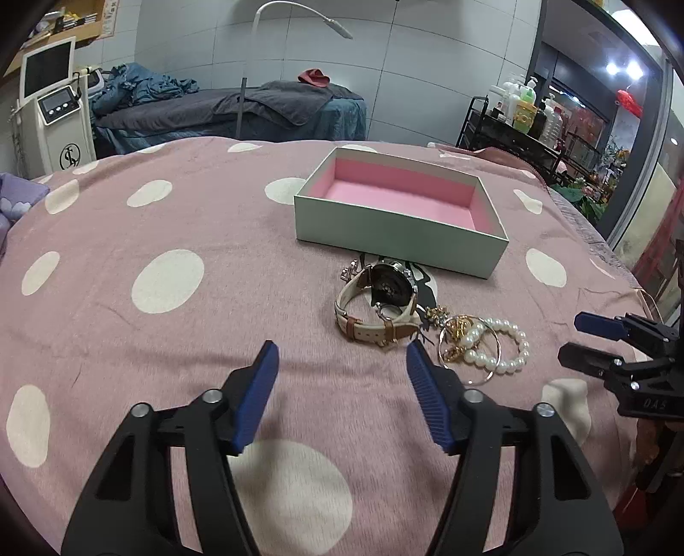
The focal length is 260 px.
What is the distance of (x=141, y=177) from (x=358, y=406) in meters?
0.430

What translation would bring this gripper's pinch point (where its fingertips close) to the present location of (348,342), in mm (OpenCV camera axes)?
(5, 10, 44)

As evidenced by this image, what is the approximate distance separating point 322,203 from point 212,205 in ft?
0.464

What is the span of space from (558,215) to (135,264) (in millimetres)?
654

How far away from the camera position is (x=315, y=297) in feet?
0.657

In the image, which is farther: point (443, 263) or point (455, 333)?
point (443, 263)

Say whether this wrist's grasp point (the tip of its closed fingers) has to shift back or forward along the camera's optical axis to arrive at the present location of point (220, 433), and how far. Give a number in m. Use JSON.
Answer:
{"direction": "back", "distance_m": 0.071}

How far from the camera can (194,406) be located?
0.214 feet

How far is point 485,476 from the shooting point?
0.041 meters

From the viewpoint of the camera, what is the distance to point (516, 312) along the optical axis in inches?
8.05

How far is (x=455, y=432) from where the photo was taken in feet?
0.202

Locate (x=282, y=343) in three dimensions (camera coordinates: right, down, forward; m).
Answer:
(-0.038, 0.044, 0.165)

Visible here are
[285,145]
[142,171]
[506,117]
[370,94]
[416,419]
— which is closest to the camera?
[416,419]

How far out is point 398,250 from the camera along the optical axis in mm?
237

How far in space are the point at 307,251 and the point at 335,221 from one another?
38 mm

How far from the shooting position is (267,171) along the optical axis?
34.4 centimetres

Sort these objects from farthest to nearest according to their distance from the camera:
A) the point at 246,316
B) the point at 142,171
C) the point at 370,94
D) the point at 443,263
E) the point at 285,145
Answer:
the point at 370,94 > the point at 285,145 > the point at 142,171 > the point at 443,263 > the point at 246,316

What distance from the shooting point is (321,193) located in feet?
0.982

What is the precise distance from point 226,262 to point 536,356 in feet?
0.904

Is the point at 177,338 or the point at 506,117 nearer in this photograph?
the point at 177,338

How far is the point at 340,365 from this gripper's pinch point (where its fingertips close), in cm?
3.7

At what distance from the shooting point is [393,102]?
116.8 centimetres

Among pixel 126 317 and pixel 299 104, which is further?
pixel 299 104

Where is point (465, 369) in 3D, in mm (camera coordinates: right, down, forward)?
(89, 66, 164)

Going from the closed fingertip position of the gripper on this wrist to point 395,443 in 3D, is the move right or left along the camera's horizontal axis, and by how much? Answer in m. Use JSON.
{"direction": "right", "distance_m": 0.030}

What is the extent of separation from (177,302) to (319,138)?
83.9 centimetres

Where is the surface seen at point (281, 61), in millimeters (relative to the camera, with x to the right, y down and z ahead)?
(-354, -1281, 1150)
